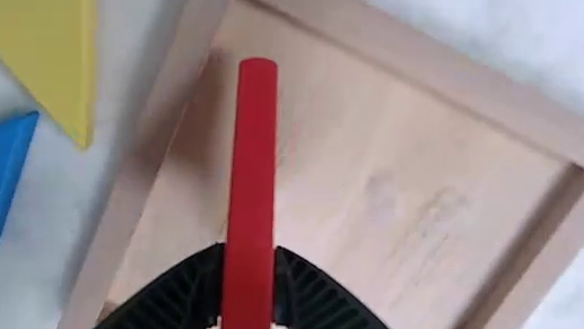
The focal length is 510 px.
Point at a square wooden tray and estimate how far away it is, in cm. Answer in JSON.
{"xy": [437, 185], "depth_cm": 13.2}
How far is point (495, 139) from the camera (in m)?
0.126
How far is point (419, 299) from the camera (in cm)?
14.4
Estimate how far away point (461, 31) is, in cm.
11.9
